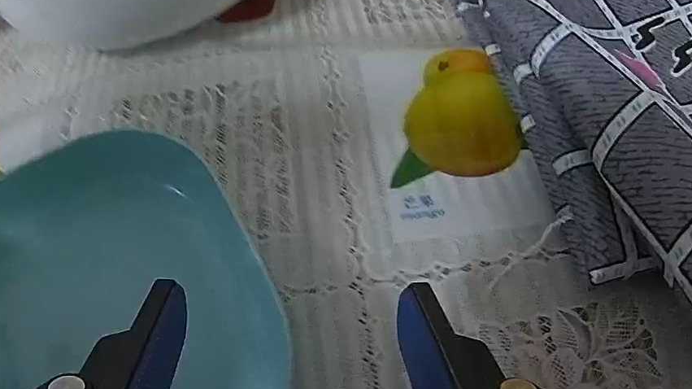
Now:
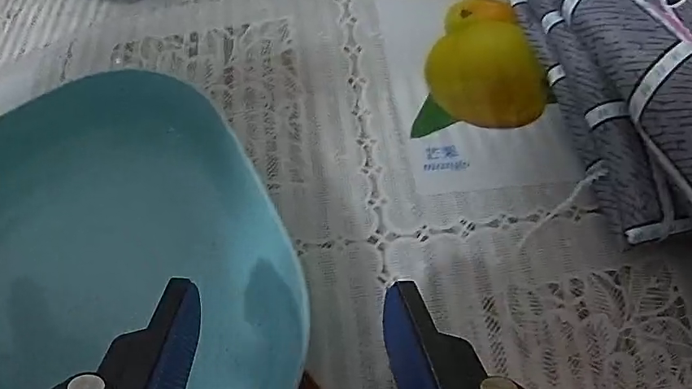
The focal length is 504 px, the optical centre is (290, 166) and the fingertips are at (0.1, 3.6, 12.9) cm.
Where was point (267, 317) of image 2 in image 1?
[255, 355]
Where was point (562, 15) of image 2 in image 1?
[531, 69]
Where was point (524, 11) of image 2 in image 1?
[499, 62]
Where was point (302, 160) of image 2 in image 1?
[289, 212]
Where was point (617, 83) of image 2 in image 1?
[581, 134]
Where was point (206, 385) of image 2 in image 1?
out of view
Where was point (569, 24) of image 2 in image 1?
[538, 77]
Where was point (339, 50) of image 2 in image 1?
[324, 105]
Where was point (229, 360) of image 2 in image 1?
out of view
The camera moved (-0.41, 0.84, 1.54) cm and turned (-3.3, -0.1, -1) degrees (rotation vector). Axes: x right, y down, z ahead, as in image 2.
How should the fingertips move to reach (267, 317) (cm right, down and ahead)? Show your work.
Match in image 1: (255, 355)
Lens distortion: too large to triangulate
Depth by eye ≈ 12.8 cm
Right of the camera ≈ -0.6 cm
Down from the camera ≈ 4.0 cm
From the fingertips = (right, down, depth) - fingertips = (-0.6, 4.0, 12.8) - (0.1, 3.6, 12.9) = (-0.7, 0.4, -0.1) cm
Is that point where the fingertips would close? yes
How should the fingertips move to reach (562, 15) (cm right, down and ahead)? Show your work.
Match in image 1: (531, 69)
Lens distortion: too large to triangulate
Depth by eye ≈ 15.5 cm
Right of the camera ≈ 9.7 cm
Down from the camera ≈ -5.4 cm
From the fingertips = (right, down, depth) - fingertips = (9.7, -5.4, 15.5) - (0.1, 3.6, 12.9) = (9.6, -9.0, 2.6) cm
Is that point where the fingertips would close? no
